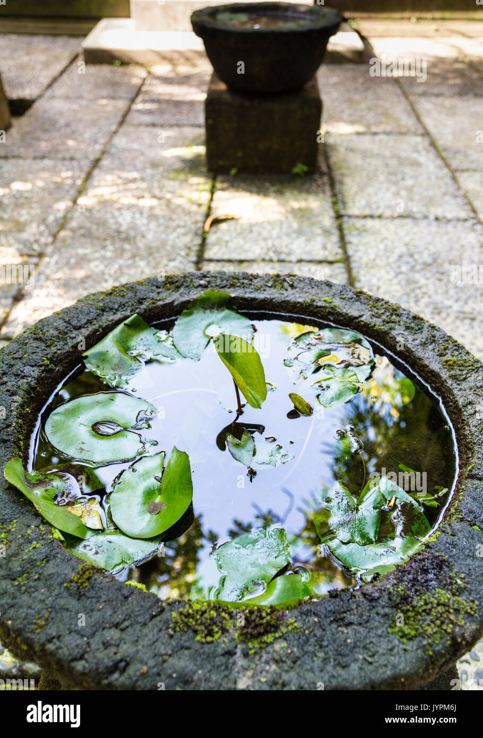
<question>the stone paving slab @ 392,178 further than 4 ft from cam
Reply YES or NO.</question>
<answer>YES</answer>
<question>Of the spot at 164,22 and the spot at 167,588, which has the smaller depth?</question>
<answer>spot at 167,588</answer>
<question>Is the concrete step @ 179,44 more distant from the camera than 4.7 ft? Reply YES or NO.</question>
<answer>YES</answer>
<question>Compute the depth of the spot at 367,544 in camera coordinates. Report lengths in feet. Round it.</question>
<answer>3</answer>
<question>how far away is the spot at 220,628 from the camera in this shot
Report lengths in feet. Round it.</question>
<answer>3</answer>
